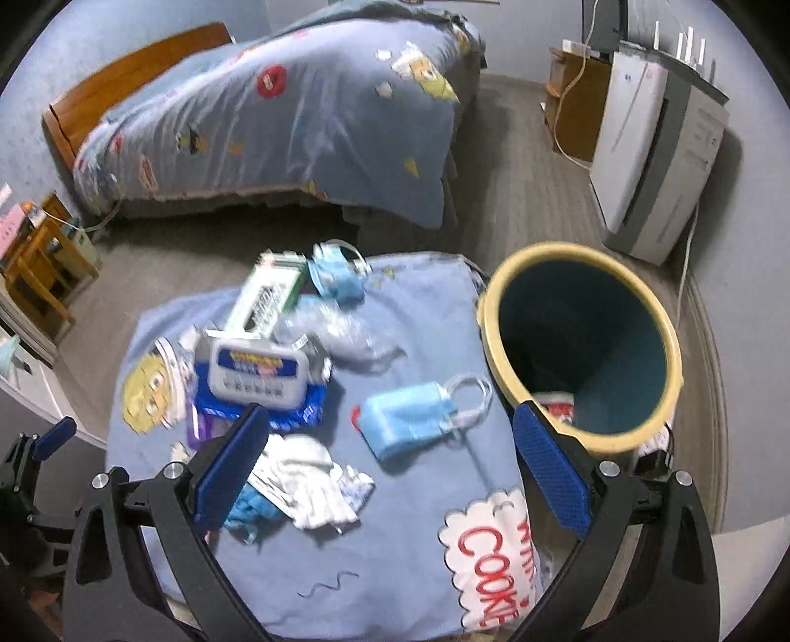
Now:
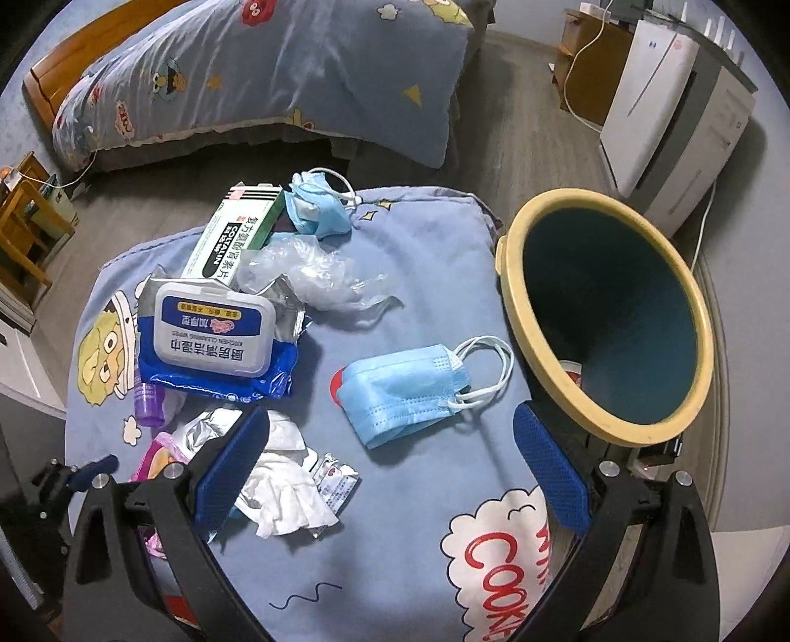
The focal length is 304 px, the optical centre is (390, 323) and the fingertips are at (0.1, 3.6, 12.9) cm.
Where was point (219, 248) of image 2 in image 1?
[256, 308]
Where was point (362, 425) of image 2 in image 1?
[375, 444]
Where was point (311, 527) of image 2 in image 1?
[336, 522]
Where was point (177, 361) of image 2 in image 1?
[230, 398]
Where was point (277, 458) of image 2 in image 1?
[309, 469]
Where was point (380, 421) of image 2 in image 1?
[389, 440]
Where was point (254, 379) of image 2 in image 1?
[292, 411]
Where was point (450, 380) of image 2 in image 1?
[441, 407]
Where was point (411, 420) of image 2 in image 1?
[412, 437]
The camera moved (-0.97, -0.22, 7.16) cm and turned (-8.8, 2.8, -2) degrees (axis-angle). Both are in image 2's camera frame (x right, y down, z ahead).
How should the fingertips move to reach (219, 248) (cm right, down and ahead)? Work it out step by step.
In image 1: (256, 308)
Lens distortion: too large to triangulate
Depth ≈ 25.2 cm
Right of the camera ≈ -16.4 cm
Down from the camera ≈ -7.2 cm
Offset = (right, down, depth) - fingertips = (-16.4, -7.2, 25.2) - (0.1, 3.6, 12.9) = (-16.5, -10.8, 12.3) cm
Between the fingers? no
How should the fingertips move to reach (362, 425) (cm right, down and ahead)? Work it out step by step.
In image 1: (375, 444)
Lens distortion: too large to triangulate
Depth ≈ 17.7 cm
Right of the camera ≈ -1.7 cm
Down from the camera ≈ 6.2 cm
Offset = (right, down, depth) - fingertips = (-1.7, 6.2, 17.7) - (0.1, 3.6, 12.9) = (-1.8, 2.6, 4.8) cm
Between the fingers? no
